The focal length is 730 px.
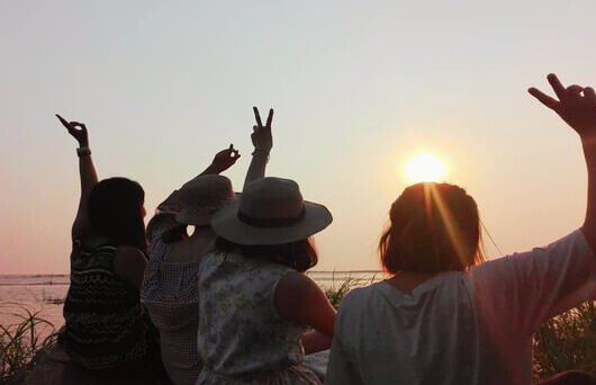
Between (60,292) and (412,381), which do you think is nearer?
(412,381)

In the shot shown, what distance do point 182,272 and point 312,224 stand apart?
3.12 feet

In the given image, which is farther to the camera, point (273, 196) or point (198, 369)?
point (198, 369)

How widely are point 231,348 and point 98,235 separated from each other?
165cm

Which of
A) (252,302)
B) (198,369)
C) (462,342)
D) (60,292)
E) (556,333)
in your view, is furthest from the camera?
(60,292)

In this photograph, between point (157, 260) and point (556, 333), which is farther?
point (556, 333)

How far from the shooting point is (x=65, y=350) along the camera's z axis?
4485 millimetres

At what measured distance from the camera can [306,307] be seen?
8.67 ft

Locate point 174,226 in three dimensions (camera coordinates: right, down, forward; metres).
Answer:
(-0.65, 0.18, 3.84)

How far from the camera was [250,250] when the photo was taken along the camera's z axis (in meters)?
2.79

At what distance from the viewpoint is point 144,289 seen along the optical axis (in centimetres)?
357

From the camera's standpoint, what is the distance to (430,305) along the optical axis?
2052 mm

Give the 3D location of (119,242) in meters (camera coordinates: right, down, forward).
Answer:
(-1.00, 0.28, 4.08)

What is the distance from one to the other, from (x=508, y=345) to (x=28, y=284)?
66.7 m

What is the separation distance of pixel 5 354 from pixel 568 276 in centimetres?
533

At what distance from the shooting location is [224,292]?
2773mm

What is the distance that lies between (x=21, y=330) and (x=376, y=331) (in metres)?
4.98

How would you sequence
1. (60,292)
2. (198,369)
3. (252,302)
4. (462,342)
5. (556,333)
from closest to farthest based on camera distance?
1. (462,342)
2. (252,302)
3. (198,369)
4. (556,333)
5. (60,292)

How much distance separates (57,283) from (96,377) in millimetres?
67522

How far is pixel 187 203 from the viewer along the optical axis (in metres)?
3.62

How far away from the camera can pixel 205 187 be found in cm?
362

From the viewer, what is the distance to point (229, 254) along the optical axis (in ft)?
9.32

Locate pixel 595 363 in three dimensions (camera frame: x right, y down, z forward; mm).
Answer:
(1903, 1090, 4676)
